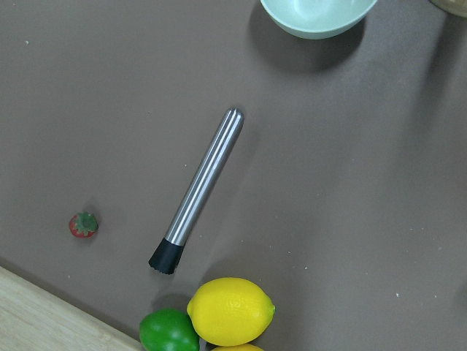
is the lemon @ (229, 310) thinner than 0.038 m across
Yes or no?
No
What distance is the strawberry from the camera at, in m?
0.411 m
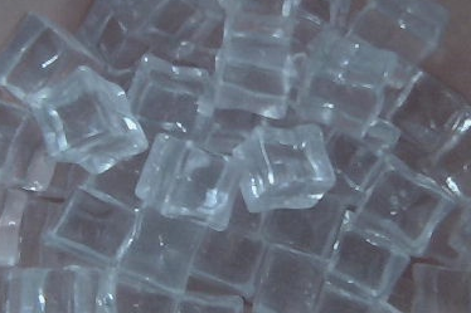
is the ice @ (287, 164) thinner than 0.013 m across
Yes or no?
No
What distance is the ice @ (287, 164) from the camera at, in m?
0.177 m
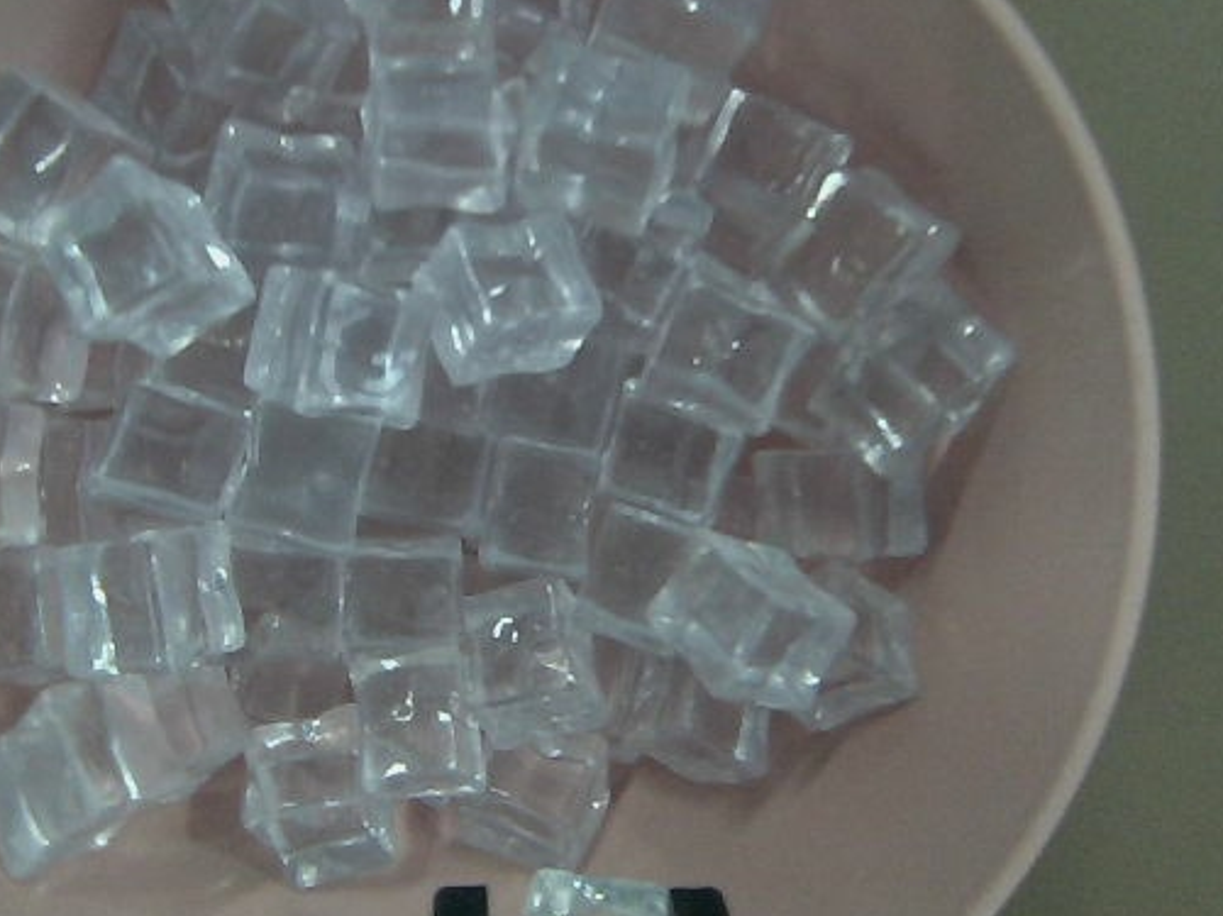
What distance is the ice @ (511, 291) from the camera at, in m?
0.189 m
